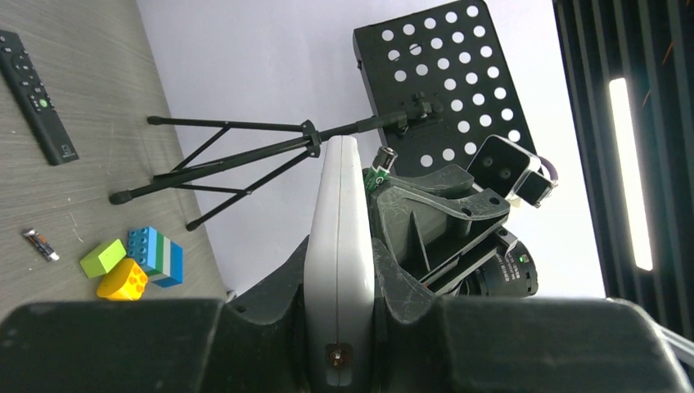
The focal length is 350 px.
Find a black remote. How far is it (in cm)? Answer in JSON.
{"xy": [37, 94], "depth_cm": 40.7}
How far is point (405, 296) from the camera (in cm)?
8.1
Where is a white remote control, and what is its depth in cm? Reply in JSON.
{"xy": [341, 188], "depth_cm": 12.0}
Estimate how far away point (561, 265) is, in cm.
91.6
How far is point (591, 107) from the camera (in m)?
2.355
